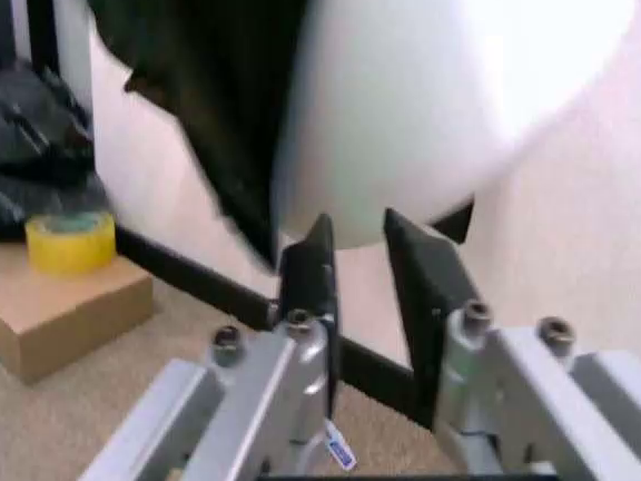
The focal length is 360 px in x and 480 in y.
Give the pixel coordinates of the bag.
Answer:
(225, 87)

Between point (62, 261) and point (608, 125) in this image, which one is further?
point (62, 261)

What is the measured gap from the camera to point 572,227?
367 millimetres

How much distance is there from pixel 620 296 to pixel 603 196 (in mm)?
77

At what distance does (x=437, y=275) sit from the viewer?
10.5cm

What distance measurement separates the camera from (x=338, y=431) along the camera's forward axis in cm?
46.3

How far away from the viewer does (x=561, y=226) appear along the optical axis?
14.60 inches

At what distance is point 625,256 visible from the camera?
347 mm

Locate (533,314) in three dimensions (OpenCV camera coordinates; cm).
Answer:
(23.7, 6.2, 40.0)

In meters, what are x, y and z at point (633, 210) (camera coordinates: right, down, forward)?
(0.298, -0.021, 0.339)

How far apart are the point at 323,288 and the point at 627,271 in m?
0.387

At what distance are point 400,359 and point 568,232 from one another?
0.762 feet

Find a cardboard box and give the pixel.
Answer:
(65, 303)

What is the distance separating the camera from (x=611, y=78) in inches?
13.07

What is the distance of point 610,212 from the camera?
13.73 inches

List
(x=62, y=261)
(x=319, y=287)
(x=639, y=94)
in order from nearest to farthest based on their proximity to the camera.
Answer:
(x=319, y=287) < (x=639, y=94) < (x=62, y=261)

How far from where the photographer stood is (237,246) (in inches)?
23.60

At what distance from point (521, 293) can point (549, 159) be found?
11.2cm
